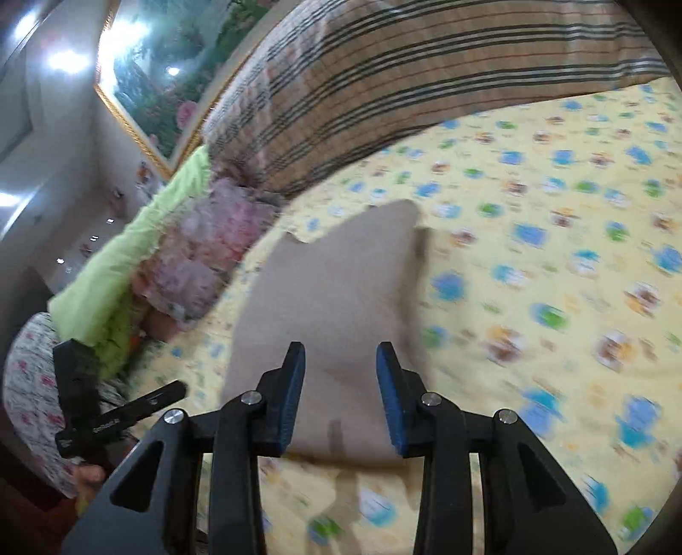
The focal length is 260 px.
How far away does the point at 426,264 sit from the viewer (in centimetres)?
25.9

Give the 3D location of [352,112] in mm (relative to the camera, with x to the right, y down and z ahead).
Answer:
(26, -326, 426)

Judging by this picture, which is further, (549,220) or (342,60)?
(342,60)

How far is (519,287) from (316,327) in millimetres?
175

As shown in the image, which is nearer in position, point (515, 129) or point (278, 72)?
point (515, 129)

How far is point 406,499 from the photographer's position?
4.89 inches

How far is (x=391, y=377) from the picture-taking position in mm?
93

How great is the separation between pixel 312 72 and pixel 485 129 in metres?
0.319

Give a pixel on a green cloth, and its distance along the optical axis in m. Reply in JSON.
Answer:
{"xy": [141, 239], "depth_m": 0.511}

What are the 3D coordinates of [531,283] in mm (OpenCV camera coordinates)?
(161, 1, 177)

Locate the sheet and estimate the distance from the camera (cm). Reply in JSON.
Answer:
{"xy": [554, 256], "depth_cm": 17.6}

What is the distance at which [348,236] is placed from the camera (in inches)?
11.23

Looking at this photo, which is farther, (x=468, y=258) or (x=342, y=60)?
(x=342, y=60)

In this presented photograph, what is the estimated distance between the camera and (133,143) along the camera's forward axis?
3.506ft

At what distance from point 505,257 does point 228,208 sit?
634mm

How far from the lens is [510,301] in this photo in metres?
0.181

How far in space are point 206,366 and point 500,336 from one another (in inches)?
17.23

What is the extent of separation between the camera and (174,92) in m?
0.727

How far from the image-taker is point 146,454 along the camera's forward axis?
0.155 ft
